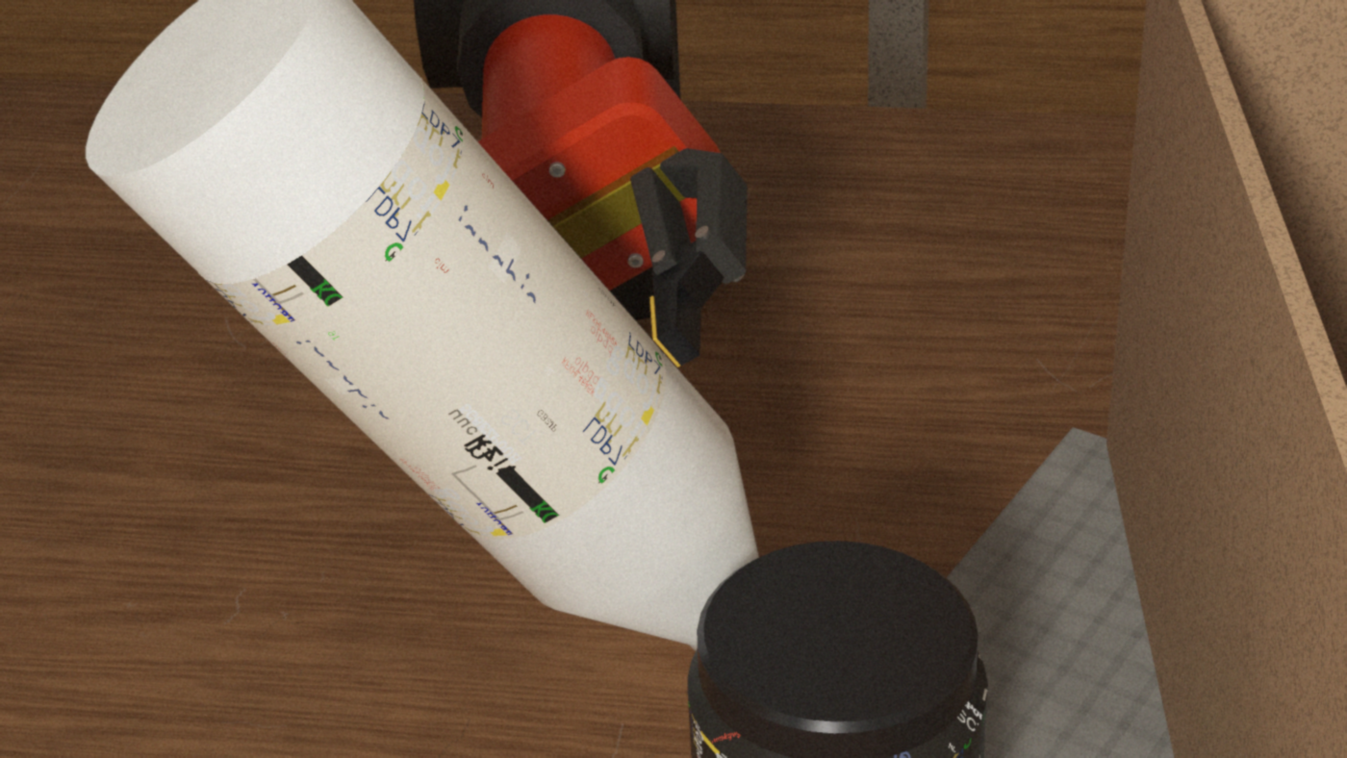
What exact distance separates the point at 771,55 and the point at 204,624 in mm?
2055

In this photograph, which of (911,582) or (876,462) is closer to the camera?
(911,582)

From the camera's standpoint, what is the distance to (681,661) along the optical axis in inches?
30.46

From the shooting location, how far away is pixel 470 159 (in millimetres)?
557

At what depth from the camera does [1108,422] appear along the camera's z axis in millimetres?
856

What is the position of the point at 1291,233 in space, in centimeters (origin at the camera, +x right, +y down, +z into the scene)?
(22.6, -5.3, 79.5)

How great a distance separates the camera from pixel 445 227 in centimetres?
54.5

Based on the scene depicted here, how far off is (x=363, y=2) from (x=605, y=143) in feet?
7.721

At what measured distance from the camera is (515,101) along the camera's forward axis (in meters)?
0.719

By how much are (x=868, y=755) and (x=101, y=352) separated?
501 millimetres

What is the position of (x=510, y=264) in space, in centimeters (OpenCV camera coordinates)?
(-4.2, -3.0, 56.0)

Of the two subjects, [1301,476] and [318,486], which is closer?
[1301,476]

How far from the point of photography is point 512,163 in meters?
0.680

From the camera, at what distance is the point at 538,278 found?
568mm

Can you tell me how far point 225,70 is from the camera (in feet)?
1.727

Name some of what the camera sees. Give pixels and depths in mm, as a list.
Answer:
- bottle (429, 304): 547 mm

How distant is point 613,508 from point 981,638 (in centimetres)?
22.9

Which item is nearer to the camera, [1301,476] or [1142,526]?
[1301,476]
